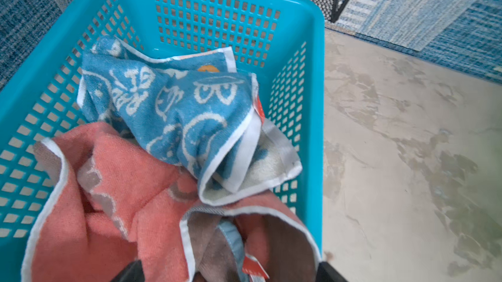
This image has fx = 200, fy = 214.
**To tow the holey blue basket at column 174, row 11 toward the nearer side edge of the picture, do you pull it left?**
yes

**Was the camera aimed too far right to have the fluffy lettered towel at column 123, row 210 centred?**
yes

